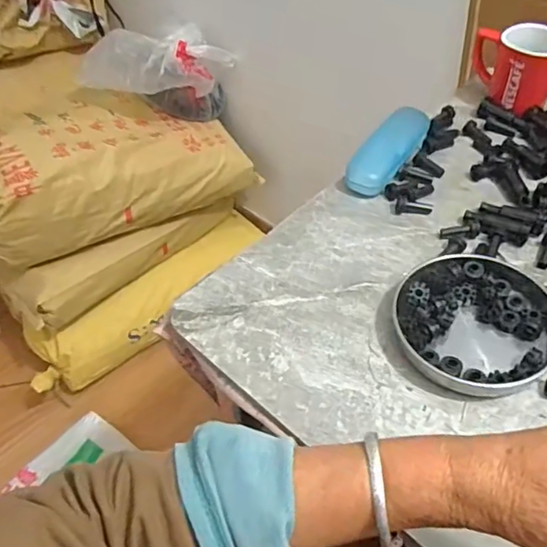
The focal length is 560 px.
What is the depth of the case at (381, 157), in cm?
63.9
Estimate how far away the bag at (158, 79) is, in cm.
117.8
